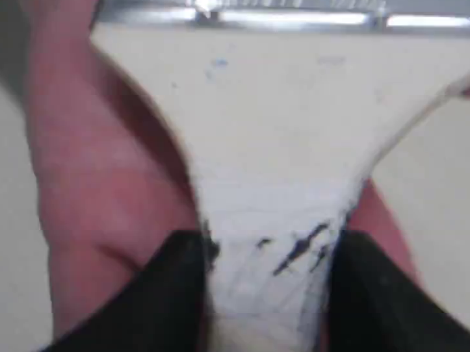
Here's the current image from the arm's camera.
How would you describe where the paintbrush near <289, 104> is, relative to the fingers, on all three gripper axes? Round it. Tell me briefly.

Go 0 cm to the right, 4 cm up and 0 cm back.

